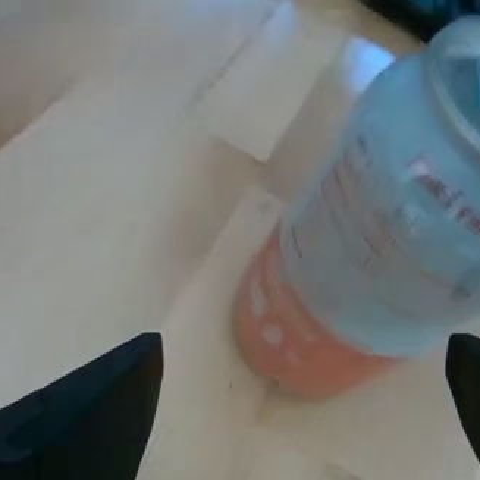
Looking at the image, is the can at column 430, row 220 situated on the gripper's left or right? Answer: Right.
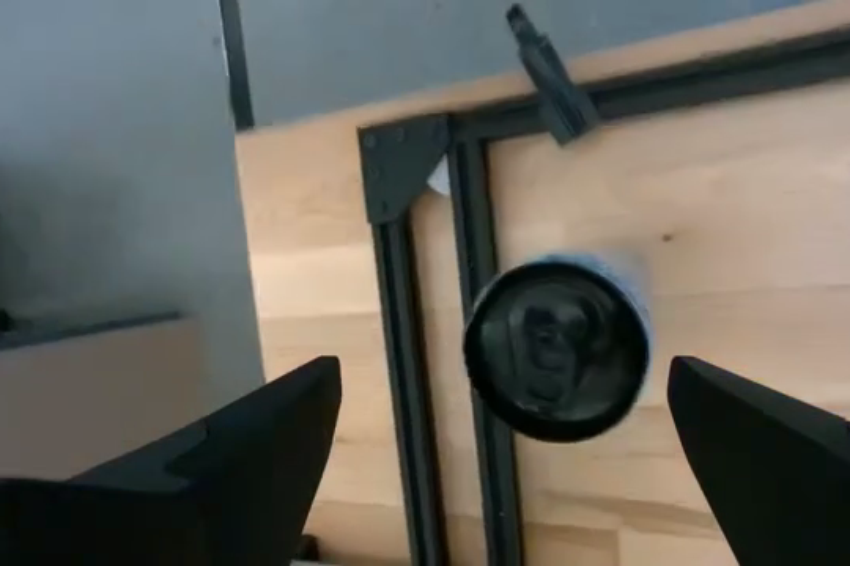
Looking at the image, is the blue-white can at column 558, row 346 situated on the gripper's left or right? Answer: Right.
